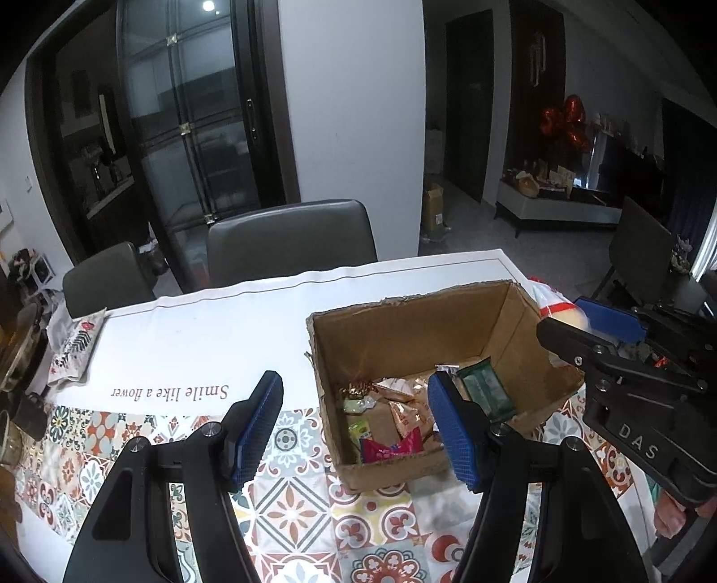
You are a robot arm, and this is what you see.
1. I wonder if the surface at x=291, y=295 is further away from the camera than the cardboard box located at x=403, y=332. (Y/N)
Y
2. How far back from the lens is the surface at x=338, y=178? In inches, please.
45.7 in
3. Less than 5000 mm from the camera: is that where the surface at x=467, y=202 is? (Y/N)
Y
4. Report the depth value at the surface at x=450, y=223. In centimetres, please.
217.4 cm
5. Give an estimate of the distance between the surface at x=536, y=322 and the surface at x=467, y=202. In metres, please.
2.660 m
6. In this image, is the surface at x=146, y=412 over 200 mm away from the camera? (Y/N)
Y
